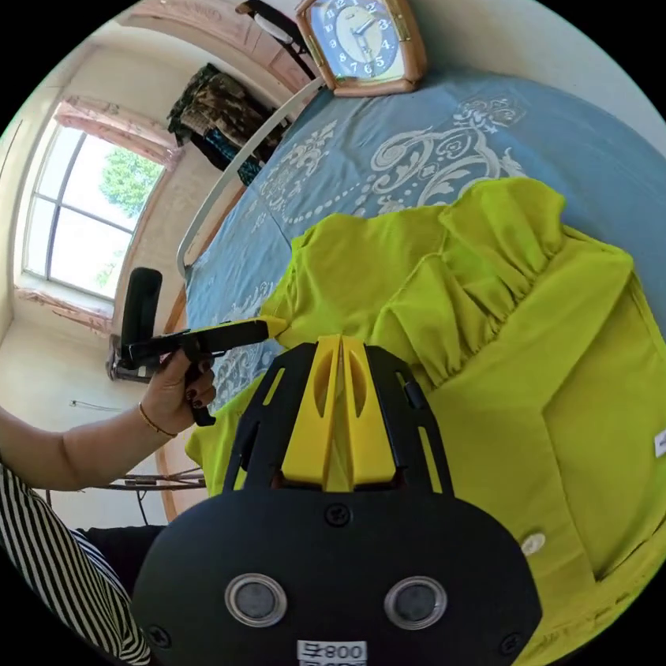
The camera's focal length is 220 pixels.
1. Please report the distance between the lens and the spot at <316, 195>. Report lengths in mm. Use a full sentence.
Along the camera's viewing axis, the spot at <316, 195> is 447 millimetres out.
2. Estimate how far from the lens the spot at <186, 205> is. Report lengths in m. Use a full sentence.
The spot at <186, 205> has a depth from the camera of 2.741 metres.
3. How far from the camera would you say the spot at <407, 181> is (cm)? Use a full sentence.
The camera sees the spot at <407, 181> at a depth of 29.9 centimetres.
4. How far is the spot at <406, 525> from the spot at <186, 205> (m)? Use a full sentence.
The distance of the spot at <406, 525> from the spot at <186, 205> is about 4.151 metres.
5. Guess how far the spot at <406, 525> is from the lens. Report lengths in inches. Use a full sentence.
The distance between the lens and the spot at <406, 525> is 1.5 inches.
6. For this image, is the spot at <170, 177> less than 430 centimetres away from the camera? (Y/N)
Y.
